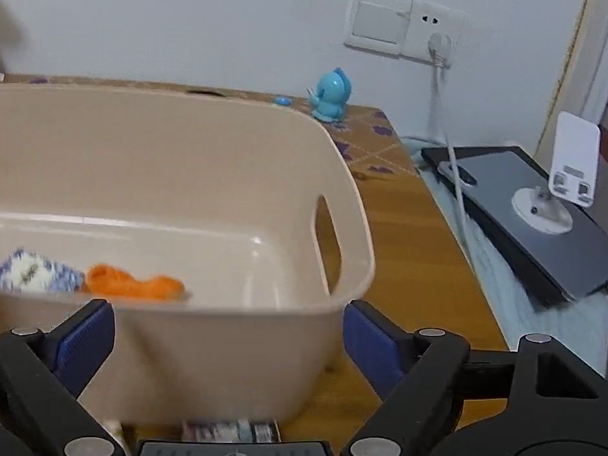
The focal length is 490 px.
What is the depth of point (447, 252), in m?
0.422
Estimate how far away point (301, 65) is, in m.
0.670
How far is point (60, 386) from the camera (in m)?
0.072
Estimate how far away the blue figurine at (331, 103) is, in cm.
65.0
